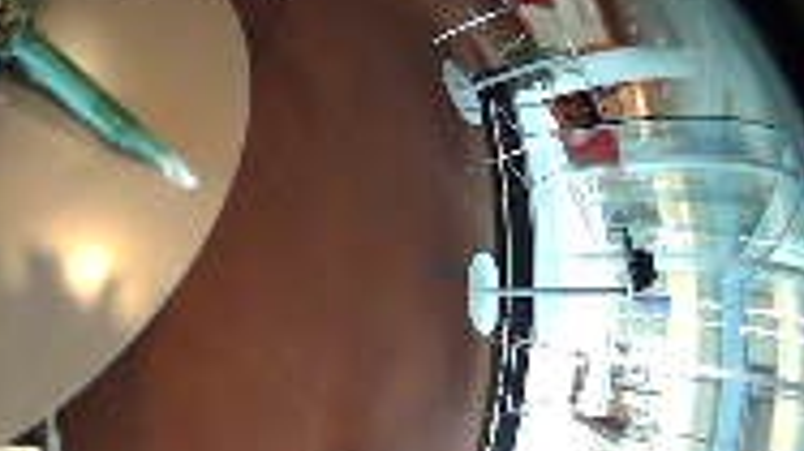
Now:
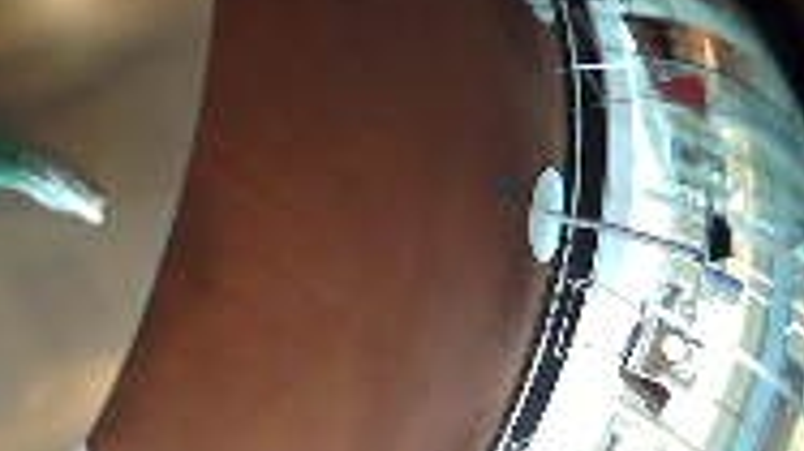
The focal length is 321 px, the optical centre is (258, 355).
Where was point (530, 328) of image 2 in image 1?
[482, 399]
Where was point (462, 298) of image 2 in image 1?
[414, 369]
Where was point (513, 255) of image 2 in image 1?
[457, 331]
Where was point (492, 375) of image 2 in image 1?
[453, 445]
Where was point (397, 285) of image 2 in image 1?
[355, 356]
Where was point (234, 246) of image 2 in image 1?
[218, 313]
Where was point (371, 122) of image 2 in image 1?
[328, 220]
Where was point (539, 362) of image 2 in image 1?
[496, 429]
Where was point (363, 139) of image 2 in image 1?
[321, 234]
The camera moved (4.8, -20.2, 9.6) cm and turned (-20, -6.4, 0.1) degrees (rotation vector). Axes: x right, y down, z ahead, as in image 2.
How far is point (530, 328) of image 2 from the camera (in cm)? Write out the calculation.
Same point in image 1: (482, 399)
Lens distortion: too large to triangulate
Estimated depth: about 181.1 cm
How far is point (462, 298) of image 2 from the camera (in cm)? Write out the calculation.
Same point in image 1: (414, 369)
Lens distortion: too large to triangulate
Estimated depth: about 138.9 cm
